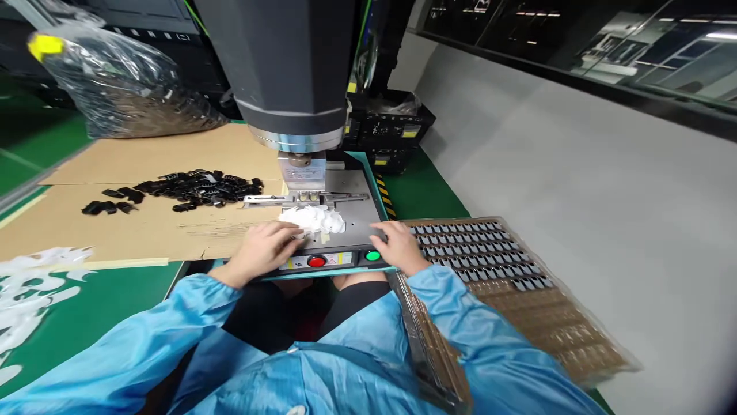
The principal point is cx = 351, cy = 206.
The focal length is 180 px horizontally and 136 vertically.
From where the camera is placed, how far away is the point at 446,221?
75.0 centimetres

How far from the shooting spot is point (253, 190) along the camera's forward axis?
51.1 cm

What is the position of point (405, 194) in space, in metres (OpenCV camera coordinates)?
(0.549, -0.160, 1.876)

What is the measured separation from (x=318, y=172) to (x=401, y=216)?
1.404 m

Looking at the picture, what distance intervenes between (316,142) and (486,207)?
220.0cm

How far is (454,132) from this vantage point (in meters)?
1.863

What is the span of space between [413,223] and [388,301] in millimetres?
358

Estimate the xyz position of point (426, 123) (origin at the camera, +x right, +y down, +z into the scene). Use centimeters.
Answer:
(50.2, -74.2, 123.4)

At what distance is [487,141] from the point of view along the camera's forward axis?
1.582m

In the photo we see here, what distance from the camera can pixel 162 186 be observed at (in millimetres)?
479

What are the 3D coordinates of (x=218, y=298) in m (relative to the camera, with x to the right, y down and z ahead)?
(-0.201, 0.187, 0.278)

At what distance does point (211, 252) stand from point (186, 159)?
671 mm

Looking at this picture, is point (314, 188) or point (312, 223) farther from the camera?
point (312, 223)

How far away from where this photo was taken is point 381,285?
1.854ft

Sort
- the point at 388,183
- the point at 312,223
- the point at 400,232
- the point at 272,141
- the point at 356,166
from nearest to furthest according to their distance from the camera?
the point at 272,141, the point at 400,232, the point at 312,223, the point at 356,166, the point at 388,183

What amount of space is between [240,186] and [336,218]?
289 mm

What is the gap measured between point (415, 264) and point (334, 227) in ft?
0.716

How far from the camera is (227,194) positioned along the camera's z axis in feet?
1.585

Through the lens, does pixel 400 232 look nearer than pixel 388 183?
Yes

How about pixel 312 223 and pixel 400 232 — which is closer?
pixel 400 232

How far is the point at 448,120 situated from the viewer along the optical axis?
183.2cm

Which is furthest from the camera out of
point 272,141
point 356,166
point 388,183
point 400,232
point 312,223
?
point 388,183

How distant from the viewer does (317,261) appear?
45.3 centimetres
